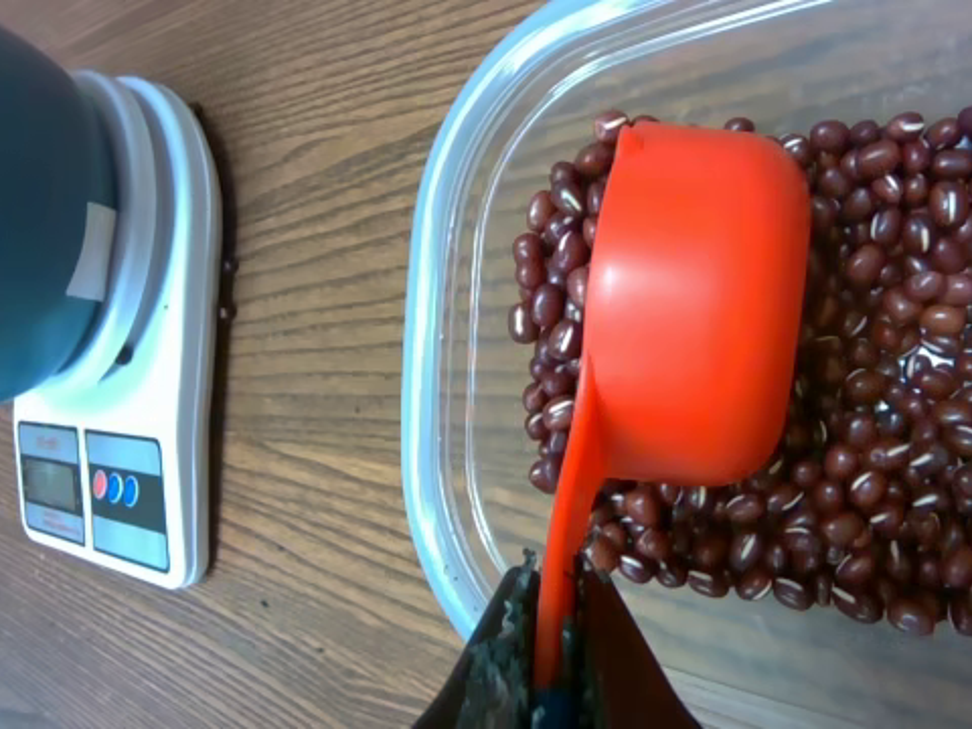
tool-frame planar fingertip move to the scoop near column 697, row 262: 1.8 cm right / 4.4 cm up.
end effector to the scoop near column 697, row 262 axial: 2.1 cm.
end effector lateral offset to the white scale near column 114, row 422: 19.7 cm left.
fingertip advance needed to reach the white scale near column 114, row 422: 16.9 cm.
